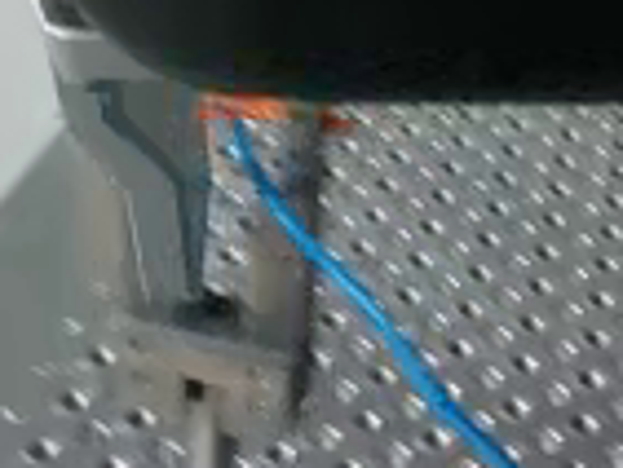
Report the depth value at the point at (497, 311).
Along the camera's viewing axis, the point at (497, 311) is 16.8 inches out.
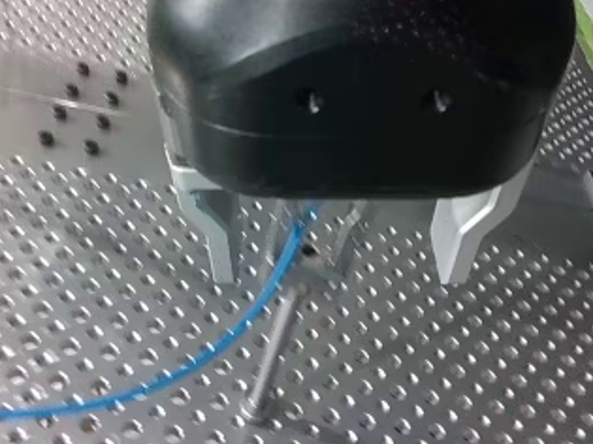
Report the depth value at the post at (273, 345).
Along the camera's viewing axis, the post at (273, 345) is 10.0 inches out.
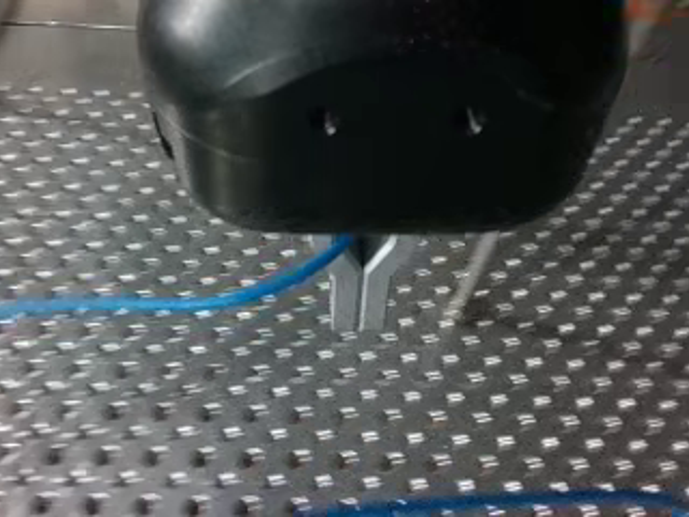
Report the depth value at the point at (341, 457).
Along the camera's viewing axis, the point at (341, 457) is 11.0 inches out.
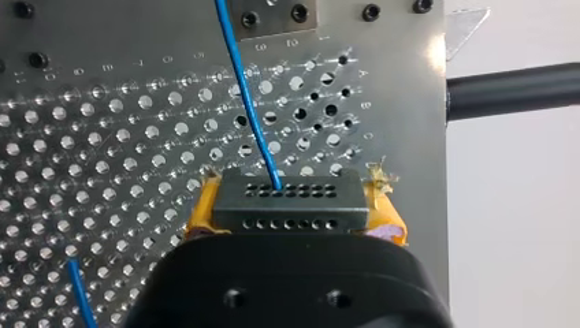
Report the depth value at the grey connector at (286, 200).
Along the camera's viewing axis, the grey connector at (286, 200) is 4.6 inches out.
